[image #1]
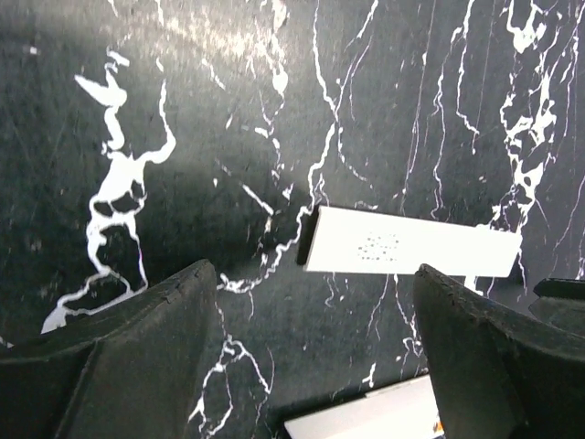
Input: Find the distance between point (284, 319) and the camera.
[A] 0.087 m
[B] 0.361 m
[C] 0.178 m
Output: C
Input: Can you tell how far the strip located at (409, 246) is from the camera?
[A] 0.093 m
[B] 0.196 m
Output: B
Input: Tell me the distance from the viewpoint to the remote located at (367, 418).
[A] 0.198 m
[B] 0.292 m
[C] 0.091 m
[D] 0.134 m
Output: A
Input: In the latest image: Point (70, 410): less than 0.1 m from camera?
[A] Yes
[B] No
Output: A
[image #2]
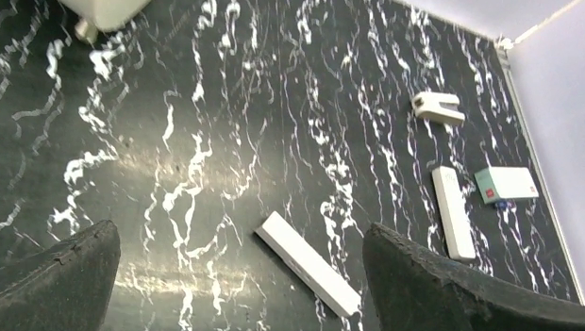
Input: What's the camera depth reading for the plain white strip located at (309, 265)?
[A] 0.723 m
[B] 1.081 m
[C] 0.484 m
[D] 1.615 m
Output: C
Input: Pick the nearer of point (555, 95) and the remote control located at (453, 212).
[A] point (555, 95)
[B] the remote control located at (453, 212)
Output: B
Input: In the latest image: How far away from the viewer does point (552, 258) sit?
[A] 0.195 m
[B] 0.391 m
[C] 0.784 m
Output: C
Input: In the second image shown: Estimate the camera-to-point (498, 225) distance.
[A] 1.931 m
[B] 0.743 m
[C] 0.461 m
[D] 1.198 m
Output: B
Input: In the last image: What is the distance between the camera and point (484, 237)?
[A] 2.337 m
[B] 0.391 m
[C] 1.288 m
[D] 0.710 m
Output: D
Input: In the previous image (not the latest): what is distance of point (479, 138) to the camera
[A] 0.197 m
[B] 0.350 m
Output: A
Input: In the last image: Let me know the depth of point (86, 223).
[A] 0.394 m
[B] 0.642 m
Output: A
